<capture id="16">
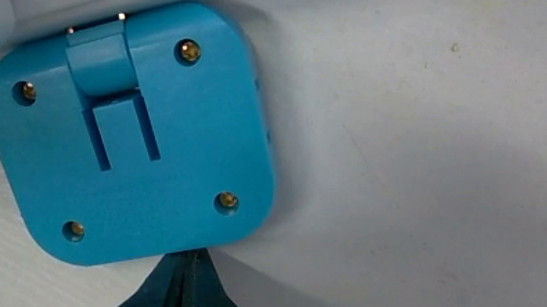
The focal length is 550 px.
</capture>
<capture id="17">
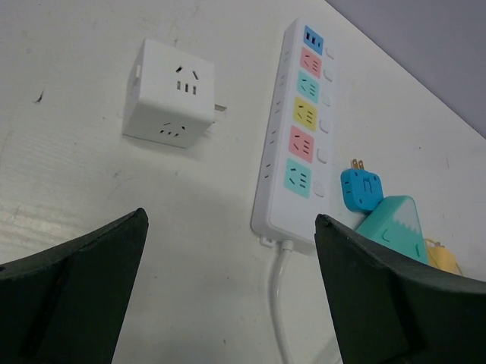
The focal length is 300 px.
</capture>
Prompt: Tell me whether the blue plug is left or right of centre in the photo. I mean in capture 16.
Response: Left

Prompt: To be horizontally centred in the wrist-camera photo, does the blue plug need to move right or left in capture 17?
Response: Left

